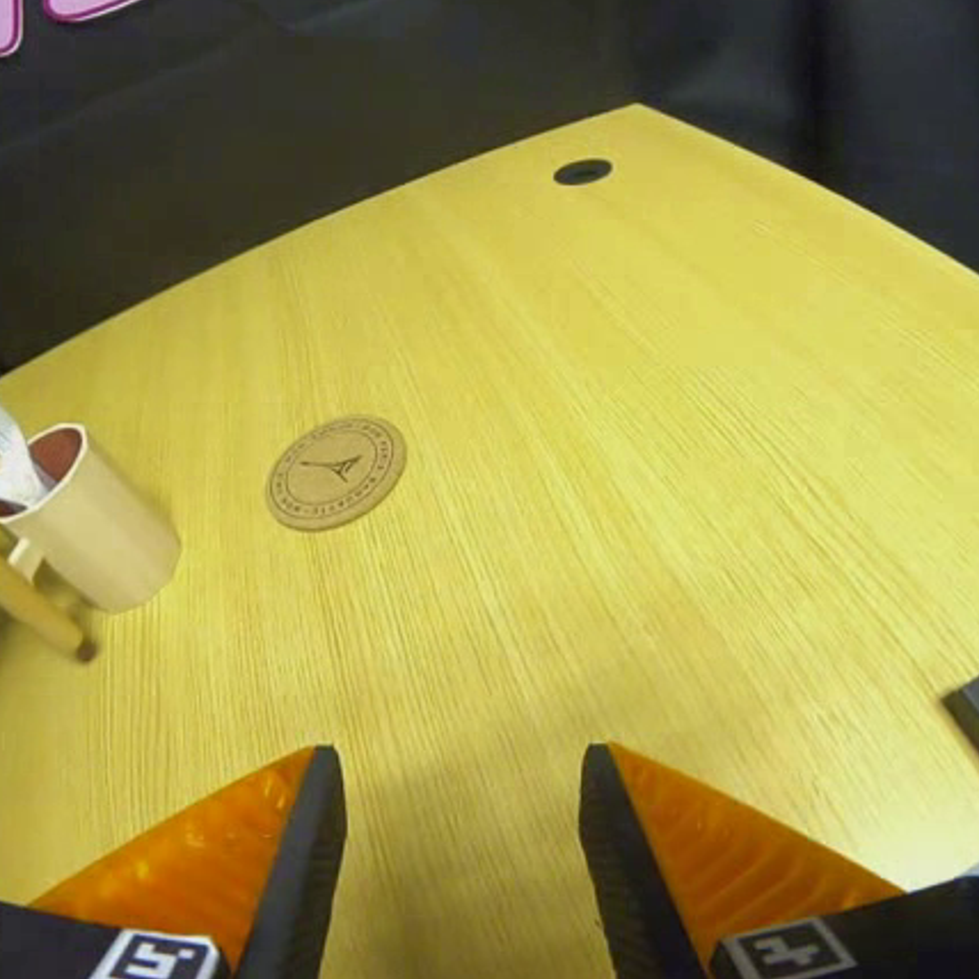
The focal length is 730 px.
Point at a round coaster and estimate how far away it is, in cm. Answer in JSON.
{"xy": [335, 474], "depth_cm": 42.6}
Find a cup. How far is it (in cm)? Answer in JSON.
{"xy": [90, 531], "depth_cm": 36.2}
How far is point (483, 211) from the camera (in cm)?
62.3
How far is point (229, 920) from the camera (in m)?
0.08
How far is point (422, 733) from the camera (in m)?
0.29
